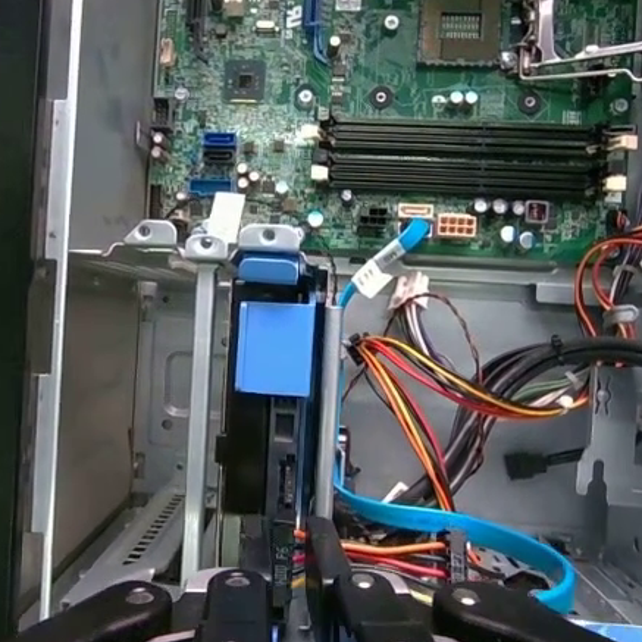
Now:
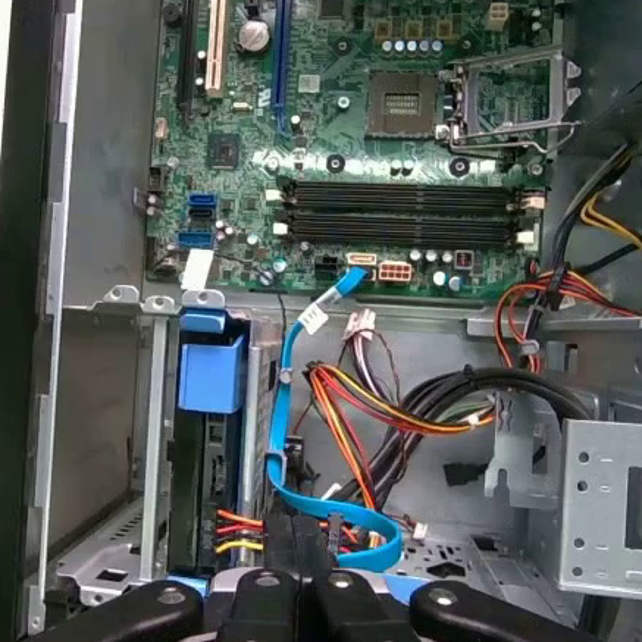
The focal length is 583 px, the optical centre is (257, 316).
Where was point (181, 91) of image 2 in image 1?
[193, 5]
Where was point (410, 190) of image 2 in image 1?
[471, 129]
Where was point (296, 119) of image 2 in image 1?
[335, 41]
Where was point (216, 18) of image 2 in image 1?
out of view
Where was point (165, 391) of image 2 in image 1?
[212, 367]
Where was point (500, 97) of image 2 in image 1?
[577, 19]
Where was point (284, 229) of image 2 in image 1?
[324, 174]
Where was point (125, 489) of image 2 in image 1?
[127, 495]
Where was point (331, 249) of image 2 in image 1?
[376, 199]
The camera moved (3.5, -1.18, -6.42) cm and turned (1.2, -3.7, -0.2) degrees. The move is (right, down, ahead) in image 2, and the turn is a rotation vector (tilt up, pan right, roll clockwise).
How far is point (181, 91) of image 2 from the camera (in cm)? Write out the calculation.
Same point in image 1: (193, 5)
Lens distortion: small
Corrected for the turn = (193, 5) rotated by (-1.2, 3.7, 0.2) degrees = (232, 22)
Shift in y = 22 - 91 = -69 px
Pixels from centre = 22 - 316 = -294 px
Depth = (focal length × move down - pixels from centre × move ahead) / shift = (583 × (-1.18) - (-294) × (-6.42)) / (-69) = (-687.94 - 1887.48) / (-69) = -2575.42 / (-69) = 37.3 cm
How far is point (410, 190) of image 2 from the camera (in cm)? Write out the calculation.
Same point in image 1: (471, 129)
Lens distortion: small
Corrected for the turn = (471, 129) rotated by (-1.2, 3.7, 0.2) degrees = (514, 138)
Shift in x = 514 - 410 = 104 px
Pixels from centre = 514 - 257 = 257 px
Depth = (focal length × move right - pixels from centre × move ahead) / shift = (583 × 3.5 - 257 × (-6.42)) / 104 = (2040.5 - (-1649.94)) / 104 = 3690.44 / 104 = 35.5 cm
